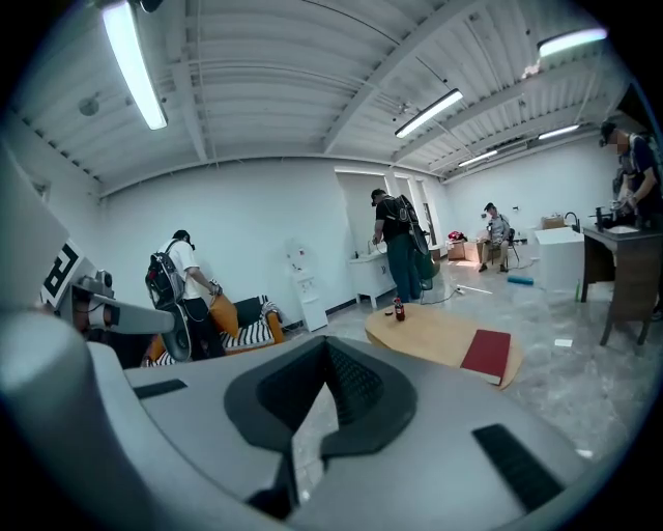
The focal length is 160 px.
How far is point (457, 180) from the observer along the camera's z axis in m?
4.210

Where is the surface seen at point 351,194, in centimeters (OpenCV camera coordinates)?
(46.4, -138.7, 306.2)

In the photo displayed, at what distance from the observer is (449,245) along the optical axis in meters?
3.781

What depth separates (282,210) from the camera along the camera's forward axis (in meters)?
2.337

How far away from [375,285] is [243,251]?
2.038 m

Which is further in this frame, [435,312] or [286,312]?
[286,312]

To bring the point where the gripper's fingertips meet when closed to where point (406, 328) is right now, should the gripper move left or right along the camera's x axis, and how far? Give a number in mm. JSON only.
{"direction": "right", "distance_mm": 503}

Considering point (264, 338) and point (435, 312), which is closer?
point (435, 312)

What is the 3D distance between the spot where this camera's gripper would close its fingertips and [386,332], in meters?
0.992

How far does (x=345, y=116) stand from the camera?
1733mm

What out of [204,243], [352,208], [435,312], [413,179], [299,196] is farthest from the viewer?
[413,179]

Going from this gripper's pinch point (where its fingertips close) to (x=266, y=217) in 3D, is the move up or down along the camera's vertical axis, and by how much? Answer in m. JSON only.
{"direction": "up", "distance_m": 0.725}

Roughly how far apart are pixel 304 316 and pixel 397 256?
154.5 cm

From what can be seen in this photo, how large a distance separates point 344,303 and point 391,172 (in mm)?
3399

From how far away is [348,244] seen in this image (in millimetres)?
2828

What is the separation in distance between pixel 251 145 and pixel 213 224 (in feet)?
4.443

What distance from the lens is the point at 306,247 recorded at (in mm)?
2261

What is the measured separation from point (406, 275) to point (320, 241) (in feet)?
4.739

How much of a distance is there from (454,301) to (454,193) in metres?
4.872

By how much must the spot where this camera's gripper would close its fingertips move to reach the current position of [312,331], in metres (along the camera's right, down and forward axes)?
(-0.230, 0.929, 1.988)

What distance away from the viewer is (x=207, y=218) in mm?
1853

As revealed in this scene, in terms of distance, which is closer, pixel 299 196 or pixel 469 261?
pixel 299 196

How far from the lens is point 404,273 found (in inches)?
81.37

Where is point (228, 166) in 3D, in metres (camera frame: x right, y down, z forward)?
(-1.574, -1.490, 1.977)

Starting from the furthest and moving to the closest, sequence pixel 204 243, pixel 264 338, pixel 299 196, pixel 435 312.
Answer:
1. pixel 299 196
2. pixel 204 243
3. pixel 264 338
4. pixel 435 312

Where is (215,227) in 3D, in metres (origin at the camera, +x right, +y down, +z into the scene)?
(-1.596, -0.482, 1.906)

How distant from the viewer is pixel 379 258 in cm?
245.6
